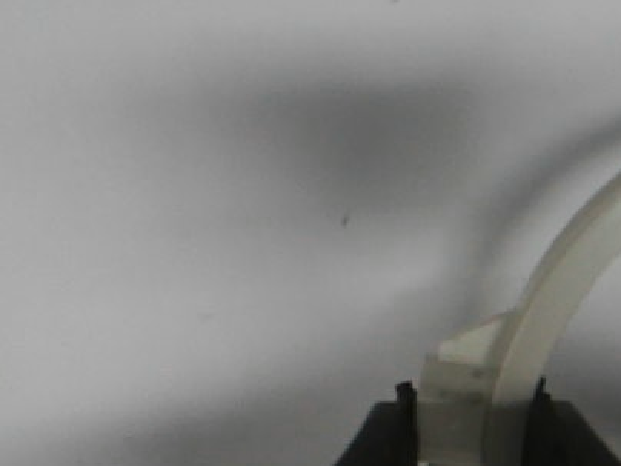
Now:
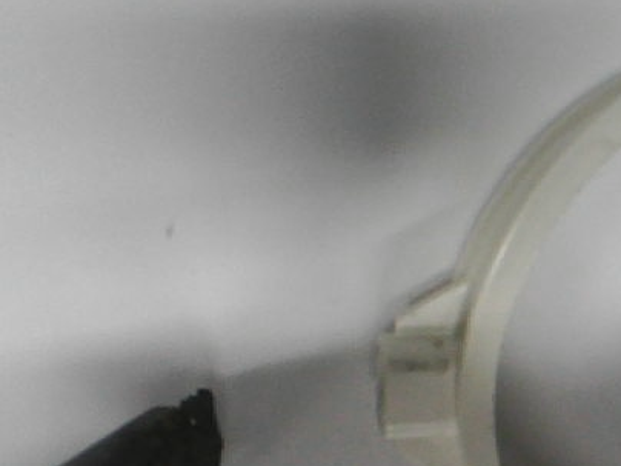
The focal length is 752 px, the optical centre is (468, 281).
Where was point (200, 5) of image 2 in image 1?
[382, 32]
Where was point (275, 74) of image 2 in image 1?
[435, 88]
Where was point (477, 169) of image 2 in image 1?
[588, 171]
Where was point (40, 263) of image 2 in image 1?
[245, 231]
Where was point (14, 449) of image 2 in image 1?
[211, 383]
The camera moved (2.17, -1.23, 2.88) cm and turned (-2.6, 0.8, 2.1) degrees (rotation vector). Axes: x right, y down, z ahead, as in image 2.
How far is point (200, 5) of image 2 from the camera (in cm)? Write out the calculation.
In image 1: (382, 32)
Lens distortion: small
Corrected for the turn = (382, 32) rotated by (2.6, -0.8, -2.1) degrees = (360, -3)
Shift in x = 360 - 200 = 160 px
Pixels from centre = 360 - 468 = -108 px
Depth = (focal length × move right - pixels from centre × move ahead) / shift = (752 × 2.17 - (-108) × 2.88) / 160 = (1631.84 - (-311.04)) / 160 = 1942.88 / 160 = 12.1 cm
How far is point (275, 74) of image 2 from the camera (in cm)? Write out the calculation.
In image 1: (435, 88)
Lens distortion: small
Corrected for the turn = (435, 88) rotated by (2.6, -0.8, -2.1) degrees = (416, 53)
Shift in x = 416 - 275 = 141 px
Pixels from centre = 416 - 468 = -52 px
Depth = (focal length × move right - pixels from centre × move ahead) / shift = (752 × 2.17 - (-52) × 2.88) / 141 = (1631.84 - (-149.76)) / 141 = 1781.6 / 141 = 12.6 cm
